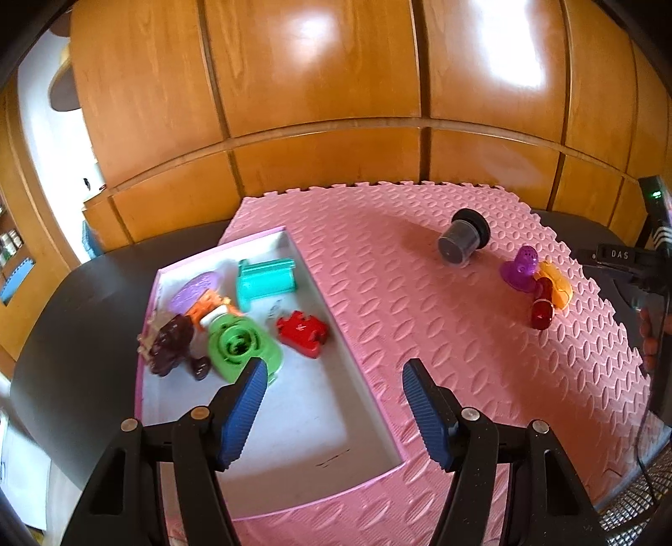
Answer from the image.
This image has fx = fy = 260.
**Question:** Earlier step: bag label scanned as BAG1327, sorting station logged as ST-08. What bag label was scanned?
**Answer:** The scanned bag label was BAG1327.

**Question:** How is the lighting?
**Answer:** Bright, with glare on the wood

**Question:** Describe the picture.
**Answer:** An open gripper with blue pads faces a pink textured mat on a dark table, with a shallow tray of colorful plastic objects on the left, a few more items on the right, and curved wooden panels behind.

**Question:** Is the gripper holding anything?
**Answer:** No, the gripper's jaws are open and empty.

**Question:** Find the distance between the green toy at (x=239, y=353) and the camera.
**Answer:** I'd estimate 18.6 centimeters.

